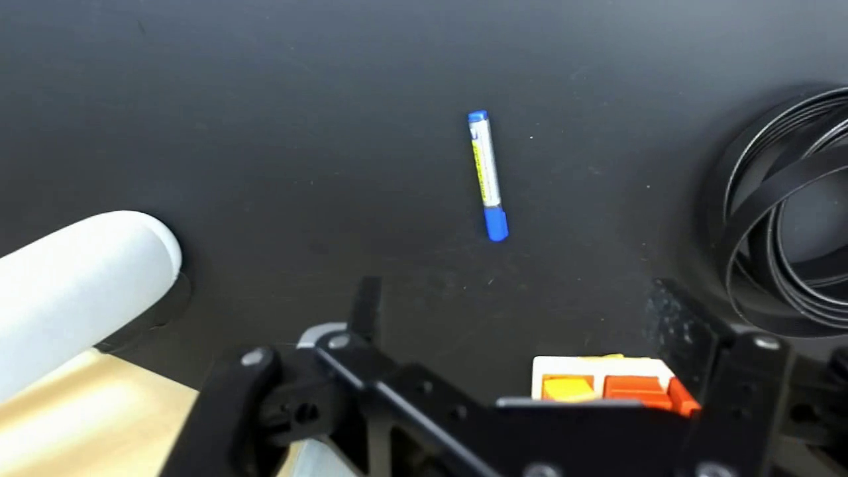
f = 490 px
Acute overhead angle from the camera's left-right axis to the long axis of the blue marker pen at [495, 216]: 77°
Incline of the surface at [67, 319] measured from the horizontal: 90°
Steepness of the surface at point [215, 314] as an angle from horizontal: 0°
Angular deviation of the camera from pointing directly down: 25°
